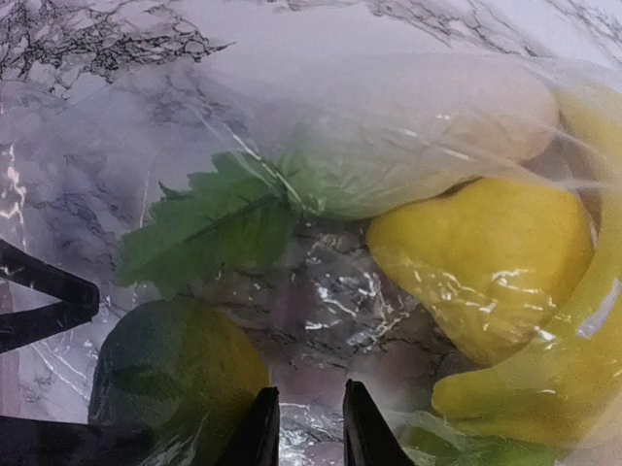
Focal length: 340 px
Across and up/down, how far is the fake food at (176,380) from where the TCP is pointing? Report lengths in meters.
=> 0.035 meters left, 0.020 meters up
